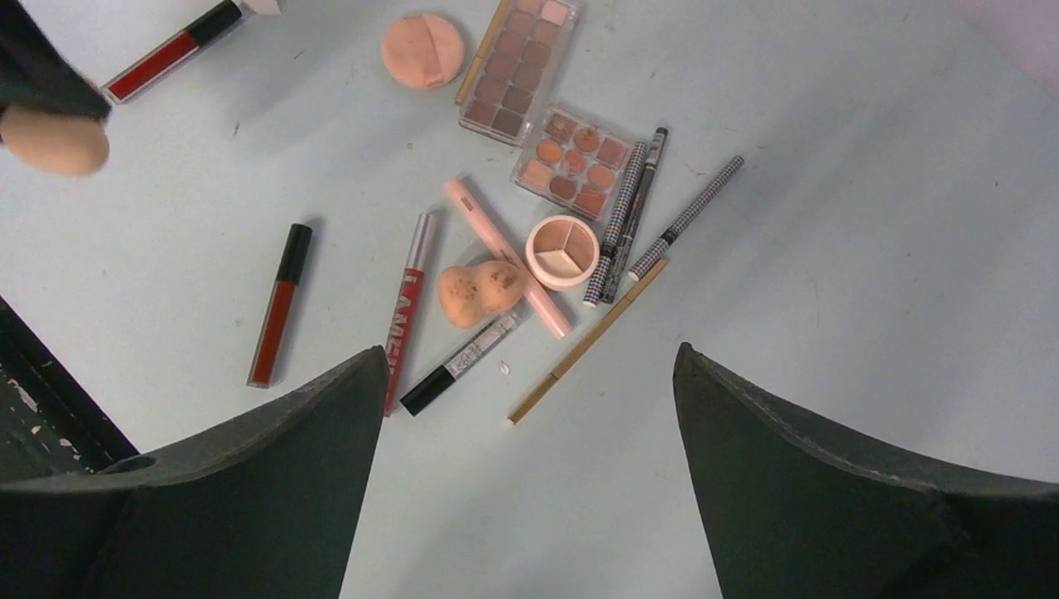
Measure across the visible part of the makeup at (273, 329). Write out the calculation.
Real size ≈ 10.3 cm
Edges: (257, 386), (303, 225)
Size in the image = sqrt((303 - 257)^2 + (386 - 225)^2) = 167 px
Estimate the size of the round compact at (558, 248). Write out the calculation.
Real size ≈ 4.8 cm
Edges: (536, 226), (587, 277)
Size in the image = sqrt((587 - 536)^2 + (277 - 226)^2) = 72 px
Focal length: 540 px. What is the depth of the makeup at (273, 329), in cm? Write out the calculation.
Depth = focal length * real size / size in the image = 540 * 10.3 / 167 = 33.3 cm
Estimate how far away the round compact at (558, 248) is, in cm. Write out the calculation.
Depth = focal length * real size / size in the image = 540 * 4.8 / 72 = 36.0 cm
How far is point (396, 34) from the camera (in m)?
0.38
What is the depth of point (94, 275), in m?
0.33
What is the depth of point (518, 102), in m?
0.39
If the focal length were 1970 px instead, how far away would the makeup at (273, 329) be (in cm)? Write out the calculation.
Depth = focal length * real size / size in the image = 1970 * 10.3 / 167 = 121.5 cm
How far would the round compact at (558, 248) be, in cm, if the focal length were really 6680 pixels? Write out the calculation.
Depth = focal length * real size / size in the image = 6680 * 4.8 / 72 = 445.3 cm
